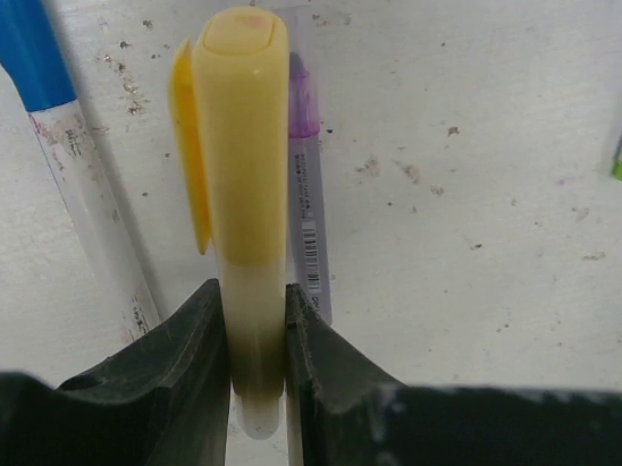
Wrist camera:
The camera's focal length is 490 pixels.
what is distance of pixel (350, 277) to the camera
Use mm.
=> 195 mm.
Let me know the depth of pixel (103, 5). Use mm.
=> 138 mm.
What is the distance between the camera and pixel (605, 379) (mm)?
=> 253 mm.
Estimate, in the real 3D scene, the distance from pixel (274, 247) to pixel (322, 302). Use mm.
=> 106 mm.
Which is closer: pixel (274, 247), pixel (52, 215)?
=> Pixel (274, 247).
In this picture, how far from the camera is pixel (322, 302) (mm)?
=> 196 mm.
